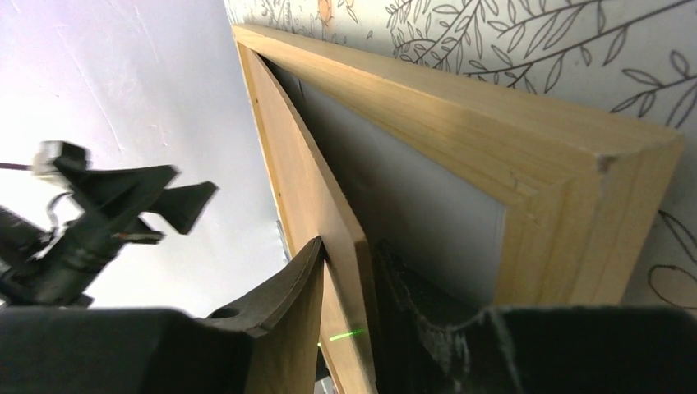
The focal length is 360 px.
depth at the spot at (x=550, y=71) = 7.1 cm
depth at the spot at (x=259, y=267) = 79.8 cm
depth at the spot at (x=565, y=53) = 6.7 cm
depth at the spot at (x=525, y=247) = 7.7 cm
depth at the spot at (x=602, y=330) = 3.2 cm
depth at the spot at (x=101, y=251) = 38.8 cm
